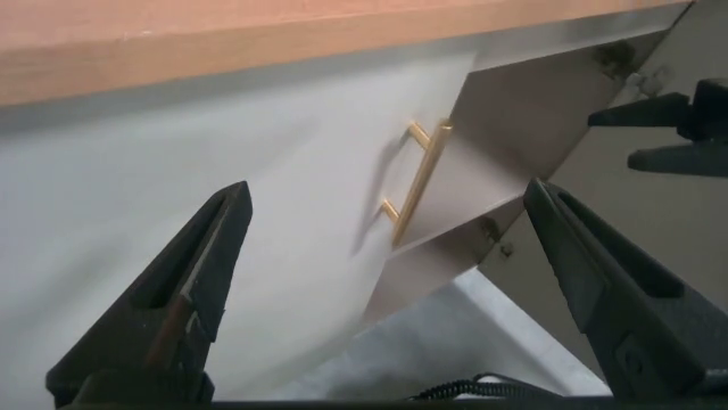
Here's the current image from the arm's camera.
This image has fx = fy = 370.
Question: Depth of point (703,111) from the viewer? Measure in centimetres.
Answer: Approximately 29.8 centimetres

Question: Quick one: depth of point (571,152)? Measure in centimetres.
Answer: Approximately 62.8 centimetres

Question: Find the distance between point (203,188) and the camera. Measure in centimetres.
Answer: Approximately 20.2 centimetres

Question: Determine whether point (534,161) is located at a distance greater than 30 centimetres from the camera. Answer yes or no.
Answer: Yes

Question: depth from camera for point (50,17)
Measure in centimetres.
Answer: Approximately 10.0 centimetres

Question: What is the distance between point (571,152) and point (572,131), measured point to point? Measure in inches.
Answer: Approximately 1.4 inches

